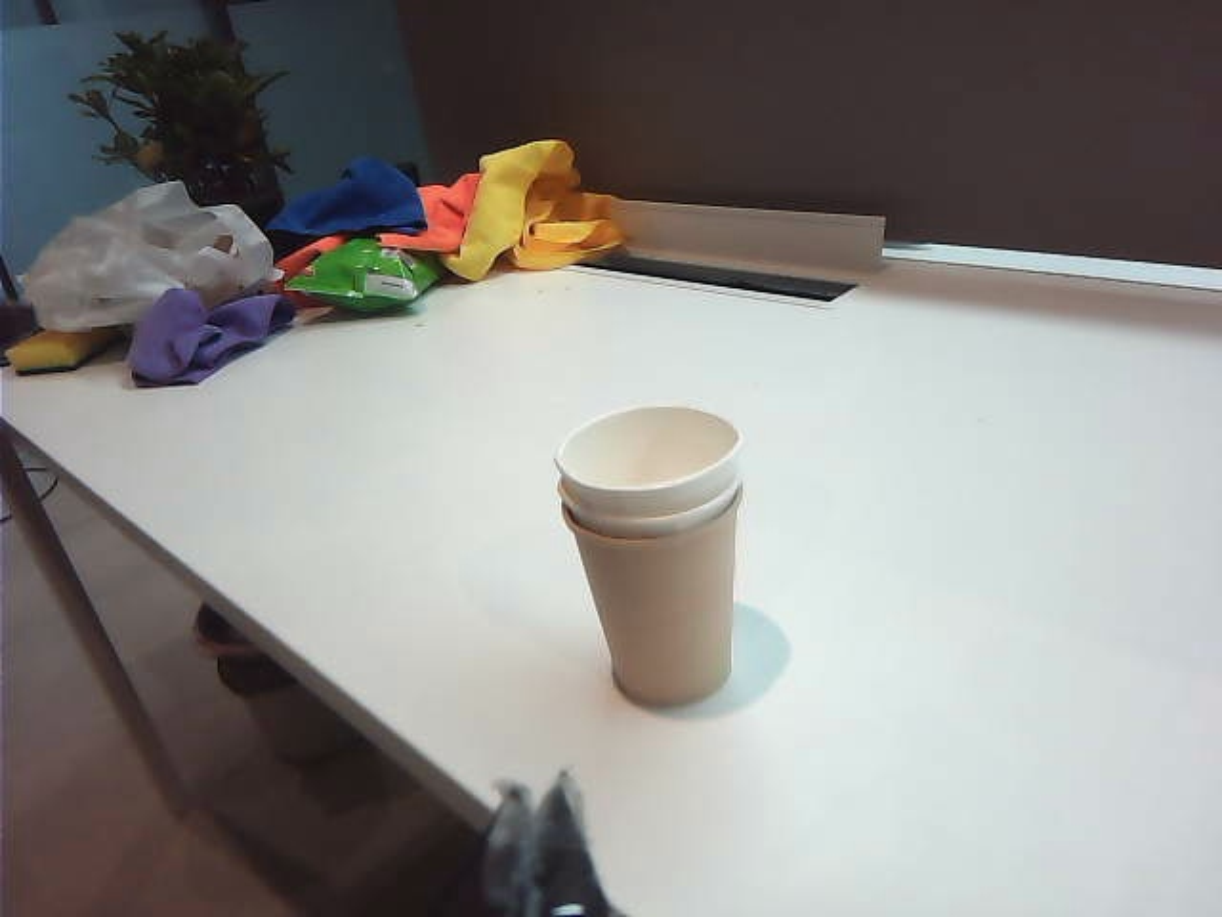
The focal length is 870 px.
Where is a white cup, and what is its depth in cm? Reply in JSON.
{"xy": [638, 463], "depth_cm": 38.5}
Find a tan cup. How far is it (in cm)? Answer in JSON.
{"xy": [663, 591], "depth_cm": 34.1}
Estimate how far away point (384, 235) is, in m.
0.967
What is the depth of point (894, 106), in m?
0.810
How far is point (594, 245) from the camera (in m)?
1.046
